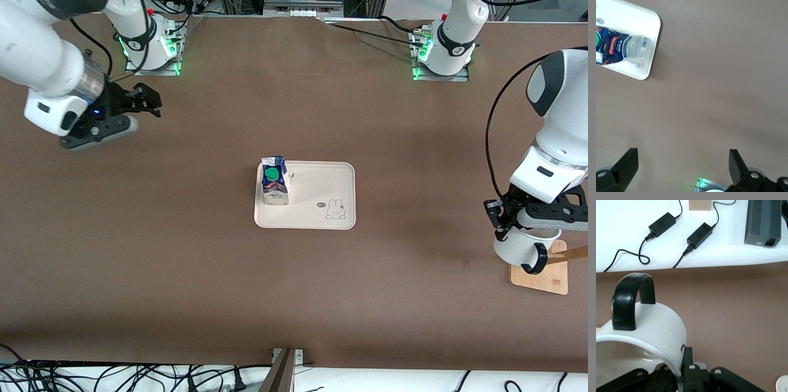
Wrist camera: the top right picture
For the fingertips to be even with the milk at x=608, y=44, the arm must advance 19.8 centimeters.
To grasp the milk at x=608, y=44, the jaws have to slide left.
